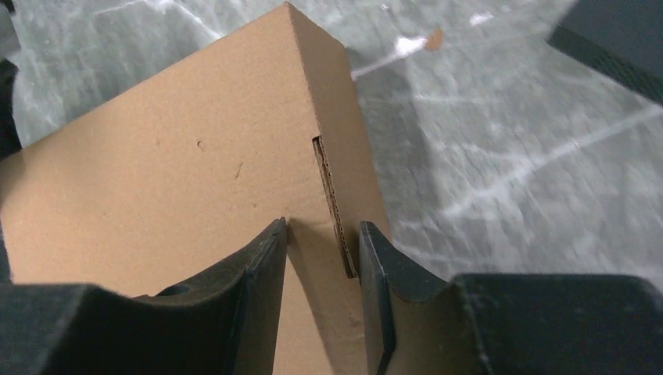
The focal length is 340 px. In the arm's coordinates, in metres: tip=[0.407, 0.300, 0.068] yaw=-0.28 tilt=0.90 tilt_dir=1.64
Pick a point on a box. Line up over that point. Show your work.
Box: pixel (224, 148)
Going straight down, the gripper lands at: (324, 228)
Offset right in the picture ≈ -0.050 m
Offset up in the picture ≈ 0.036 m
Picture right, in the arm's axes = (cos(yaw), sin(yaw)) = (cos(-0.28), sin(-0.28)) = (0.961, -0.276)
Picture up, in the arm's axes = (-sin(yaw), cos(yaw)) = (0.276, 0.961)
Move = offset right × picture right + offset up × picture up = -0.050 × (0.961, -0.276) + 0.036 × (0.276, 0.961) = (-0.038, 0.048) m
Goal = tip + move = (0.407, 0.300) + (-0.038, 0.048) = (0.369, 0.348) m
Distance to move = √((-0.038)² + 0.048²) = 0.061 m
Lined up to begin with (within 0.02 m)? 0.061 ≥ 0.02, so no
